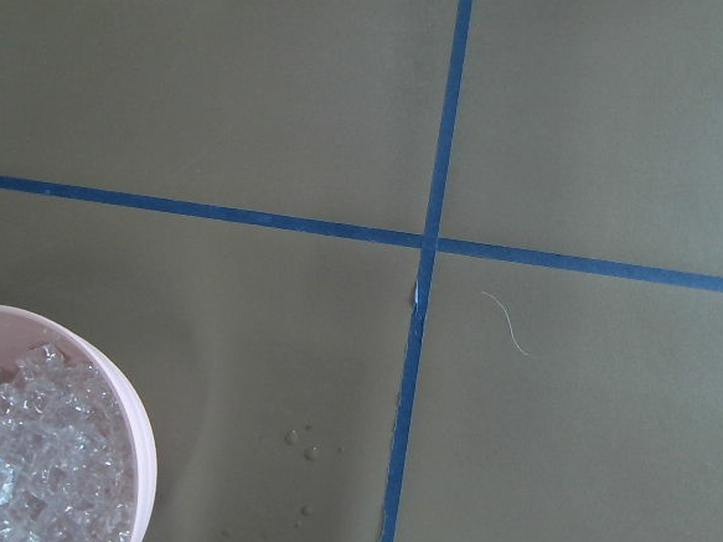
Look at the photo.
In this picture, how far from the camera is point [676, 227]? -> It's 40.4 centimetres away.
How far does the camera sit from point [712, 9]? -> The depth is 43.3 centimetres.
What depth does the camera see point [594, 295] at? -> 39.8 centimetres from the camera.
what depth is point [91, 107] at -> Approximately 44.3 centimetres.
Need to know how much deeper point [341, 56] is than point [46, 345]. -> Something like 8.4 centimetres.
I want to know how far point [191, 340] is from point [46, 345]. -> My estimate is 9.1 centimetres.
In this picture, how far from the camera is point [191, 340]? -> Looks like 40.6 centimetres.
